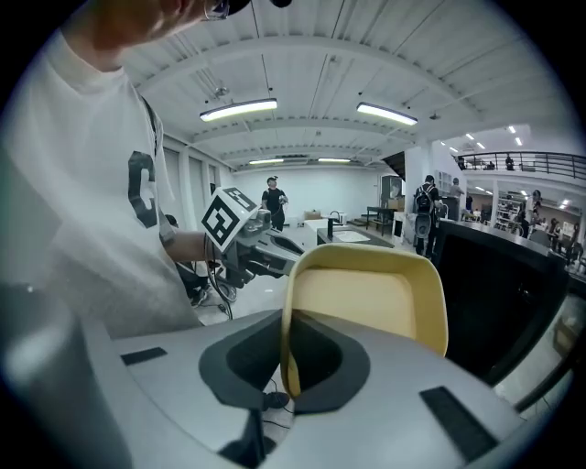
<question>Tell me the distance from the viewpoint to the point at (398, 193). Use cm. No need to be exact.</question>
<answer>373 cm.</answer>
<question>Determine whether the point at (255, 309) is positioned at a distance of less than 300 cm from the camera.</question>
<answer>Yes.</answer>
<question>Can you tell if the point at (375, 219) is closer to the camera than the point at (238, 285)?</question>
<answer>No.</answer>
<question>In three-dimensional space, how far apart are the point at (398, 193) and the point at (296, 222) (cm)? No need to be exact.</question>
<answer>373 cm.</answer>
<question>Using depth, how far is the point at (238, 285) from the point at (340, 151) (cm)? No need to be exact.</question>
<answer>496 cm.</answer>
<question>What's the distance from my viewpoint to the point at (296, 222) (cm)? No need to be exact.</question>
<answer>518 cm.</answer>
<question>how far the point at (255, 309) from the point at (375, 126)
Use cm. No need to be exact.</question>
<answer>425 cm.</answer>
<question>What's the z-distance of the point at (340, 151) from the camera (cm)? No need to be exact.</question>
<answer>386 cm.</answer>
